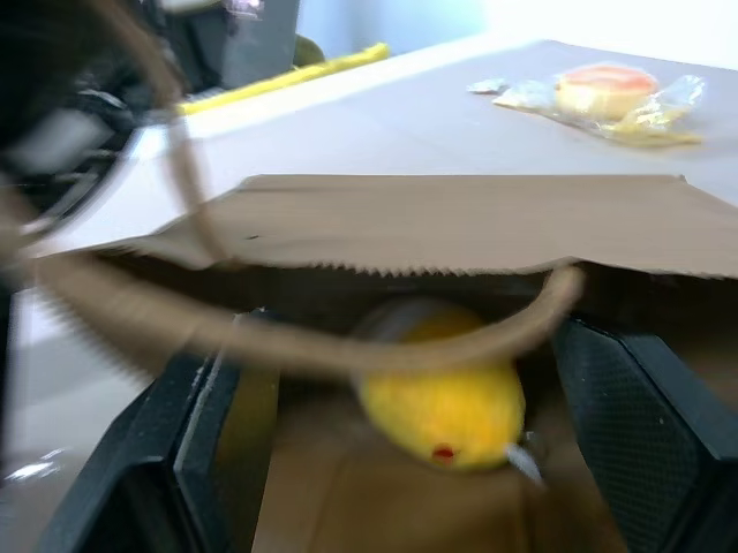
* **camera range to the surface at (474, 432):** 15 cm.
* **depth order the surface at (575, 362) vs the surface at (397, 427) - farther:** The surface at (397, 427).
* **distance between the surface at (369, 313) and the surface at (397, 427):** 4 cm.
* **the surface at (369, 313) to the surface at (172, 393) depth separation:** 9 cm.
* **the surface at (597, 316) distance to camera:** 8 cm.
